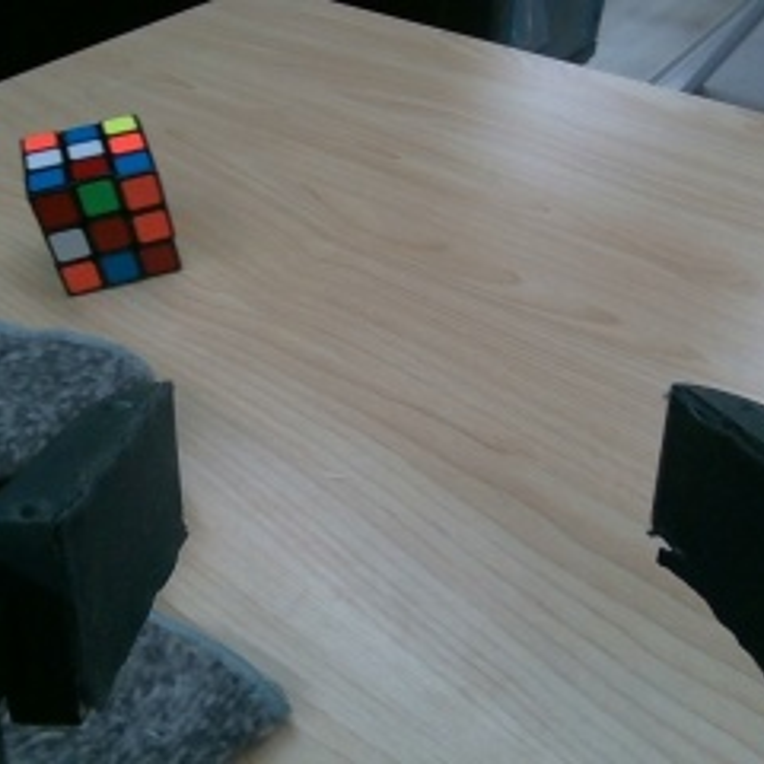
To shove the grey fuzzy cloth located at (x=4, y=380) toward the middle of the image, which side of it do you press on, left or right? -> left
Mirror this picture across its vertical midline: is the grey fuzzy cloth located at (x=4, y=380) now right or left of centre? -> right
